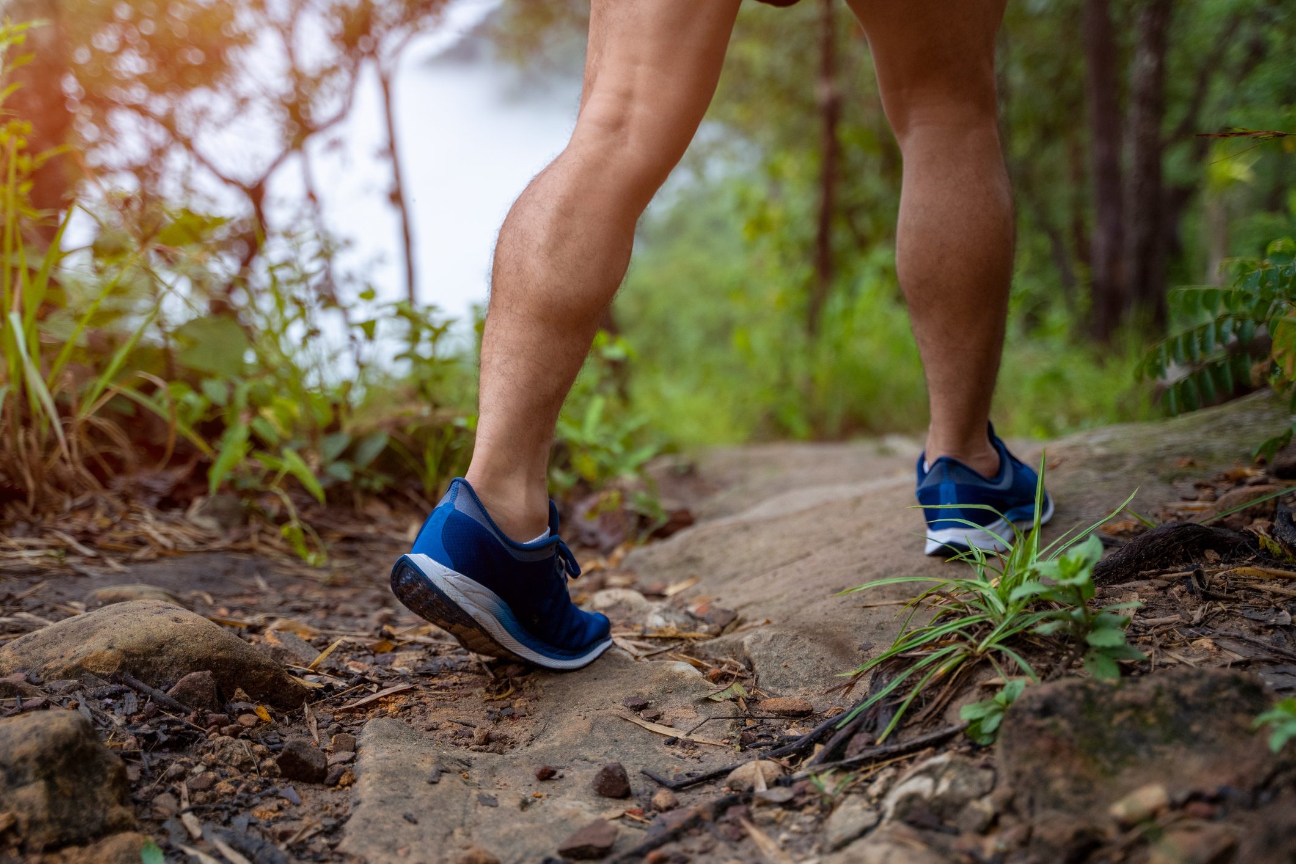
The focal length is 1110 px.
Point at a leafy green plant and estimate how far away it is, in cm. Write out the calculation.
Location: (998, 614)
Edge pixels: (842, 720), (1133, 498)
Apparent span = √((1133 − 842)² + (720 − 498)²) = 366 px
Actual span ≈ 36.0 cm
Distance from the camera = focal length × actual span ÷ apparent span = 1110 × 36.0 ÷ 366 = 109.2 cm
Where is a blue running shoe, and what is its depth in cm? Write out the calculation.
Location: (498, 587)
Edge pixels: (418, 538), (602, 652)
Apparent span = √((602 − 418)² + (652 − 538)²) = 216 px
Actual span ≈ 23.9 cm
Distance from the camera = focal length × actual span ÷ apparent span = 1110 × 23.9 ÷ 216 = 122.8 cm
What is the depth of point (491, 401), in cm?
120.5
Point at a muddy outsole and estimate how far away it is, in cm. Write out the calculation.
Location: (445, 613)
Edge pixels: (391, 573), (533, 665)
Apparent span = √((533 − 391)² + (665 − 573)²) = 169 px
Actual span ≈ 18.2 cm
Distance from the camera = focal length × actual span ÷ apparent span = 1110 × 18.2 ÷ 169 = 119.5 cm
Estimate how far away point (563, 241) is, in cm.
119.1
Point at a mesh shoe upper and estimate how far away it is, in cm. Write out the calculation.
Location: (511, 569)
Edge pixels: (435, 509), (602, 639)
Apparent span = √((602 − 435)² + (639 − 509)²) = 212 px
Actual span ≈ 23.3 cm
Distance from the camera = focal length × actual span ÷ apparent span = 1110 × 23.3 ÷ 212 = 122.0 cm
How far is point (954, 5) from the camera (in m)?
1.373
